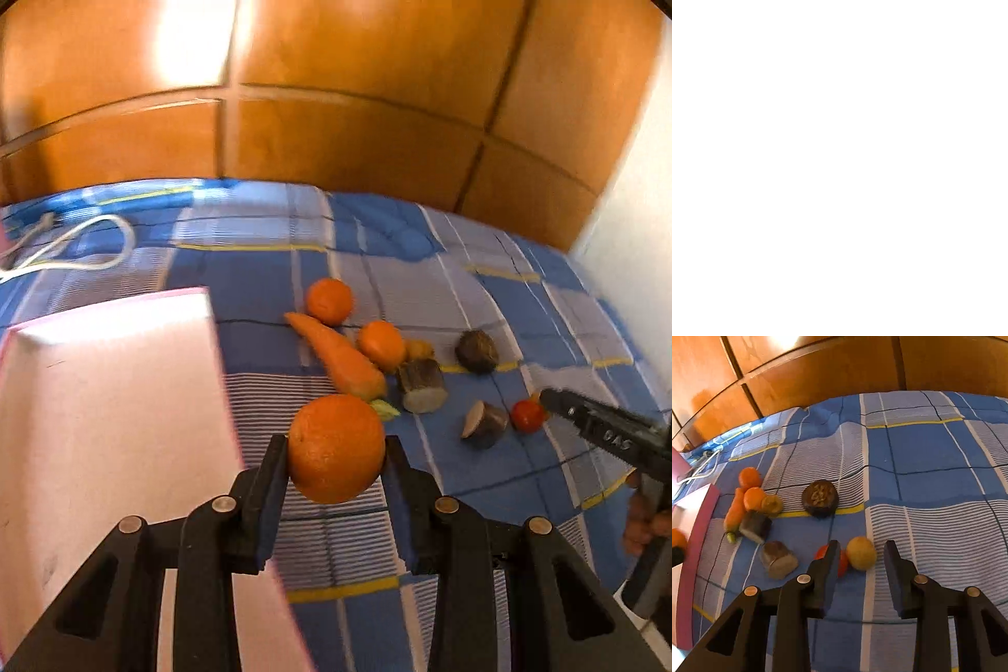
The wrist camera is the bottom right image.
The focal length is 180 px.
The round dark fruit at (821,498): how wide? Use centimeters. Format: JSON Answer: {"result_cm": 4.0}
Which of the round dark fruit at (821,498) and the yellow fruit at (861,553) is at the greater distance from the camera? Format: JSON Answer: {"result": "round dark fruit"}
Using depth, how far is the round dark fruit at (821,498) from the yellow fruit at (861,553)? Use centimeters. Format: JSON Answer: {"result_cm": 7.5}
